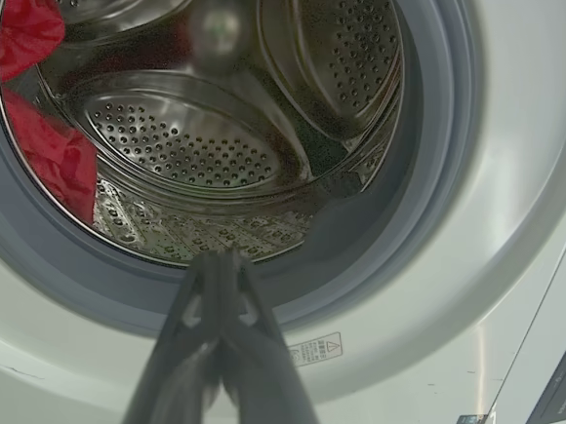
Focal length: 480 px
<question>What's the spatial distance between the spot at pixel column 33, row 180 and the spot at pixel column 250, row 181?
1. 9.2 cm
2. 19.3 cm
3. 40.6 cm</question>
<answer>3.</answer>
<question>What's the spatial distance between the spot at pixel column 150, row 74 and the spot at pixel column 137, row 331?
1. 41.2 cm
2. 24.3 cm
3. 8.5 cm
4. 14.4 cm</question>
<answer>1.</answer>
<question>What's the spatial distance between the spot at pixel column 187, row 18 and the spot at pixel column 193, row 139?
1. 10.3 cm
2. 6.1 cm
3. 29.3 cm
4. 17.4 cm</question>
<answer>4.</answer>
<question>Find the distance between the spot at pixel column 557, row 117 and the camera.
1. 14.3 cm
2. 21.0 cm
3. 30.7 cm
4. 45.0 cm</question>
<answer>3.</answer>
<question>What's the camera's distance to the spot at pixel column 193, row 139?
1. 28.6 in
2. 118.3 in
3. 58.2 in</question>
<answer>1.</answer>
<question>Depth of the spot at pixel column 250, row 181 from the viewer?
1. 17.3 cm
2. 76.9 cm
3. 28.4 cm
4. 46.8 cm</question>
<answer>2.</answer>
